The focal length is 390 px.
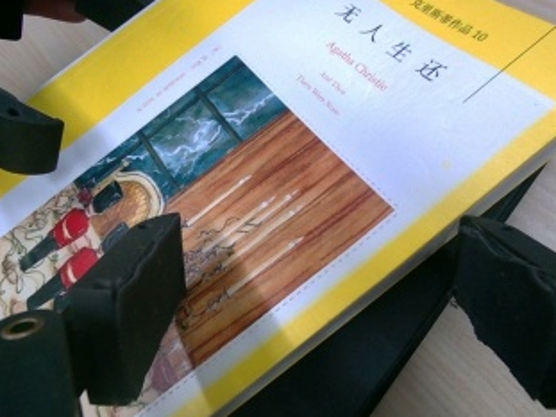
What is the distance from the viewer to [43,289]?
10.6 centimetres

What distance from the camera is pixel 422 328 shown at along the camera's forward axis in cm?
12.6

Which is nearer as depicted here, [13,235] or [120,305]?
[120,305]

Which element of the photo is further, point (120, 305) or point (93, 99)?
point (93, 99)

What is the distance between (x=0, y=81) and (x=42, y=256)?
0.22 metres

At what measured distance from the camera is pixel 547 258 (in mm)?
69

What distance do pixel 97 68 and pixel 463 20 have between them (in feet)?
0.41

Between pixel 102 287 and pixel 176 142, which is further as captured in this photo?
pixel 176 142

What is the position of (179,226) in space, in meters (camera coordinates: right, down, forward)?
(-0.023, 0.004, 0.091)

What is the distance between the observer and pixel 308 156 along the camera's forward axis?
0.10 meters

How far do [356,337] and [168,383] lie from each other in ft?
0.19

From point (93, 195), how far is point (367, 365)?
10.4cm

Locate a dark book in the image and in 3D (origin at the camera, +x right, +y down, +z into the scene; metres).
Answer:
(370, 355), at (0.030, 0.047, 0.124)

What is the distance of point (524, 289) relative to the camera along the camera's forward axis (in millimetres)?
67

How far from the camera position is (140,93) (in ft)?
0.44

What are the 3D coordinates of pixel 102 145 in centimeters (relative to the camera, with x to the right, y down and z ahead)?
(-5.9, -2.1, 13.2)

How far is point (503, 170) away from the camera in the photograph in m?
0.09

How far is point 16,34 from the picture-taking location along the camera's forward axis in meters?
0.17
